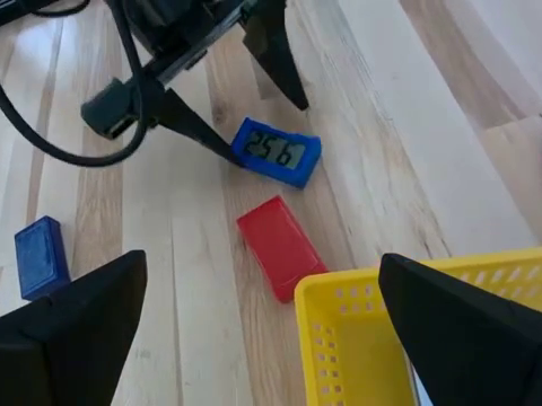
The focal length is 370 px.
measured fingertip distance to the yellow tray at (540, 276):
6 inches
the small blue clock-like block at (279, 153) lateral offset:
right 1 inch
fingertips to the red block at (277, 240) along approach axis:
5 inches
the small blue clock-like block at (279, 153) camera range:
10 inches
the red block at (277, 240) left or right of hand:
right
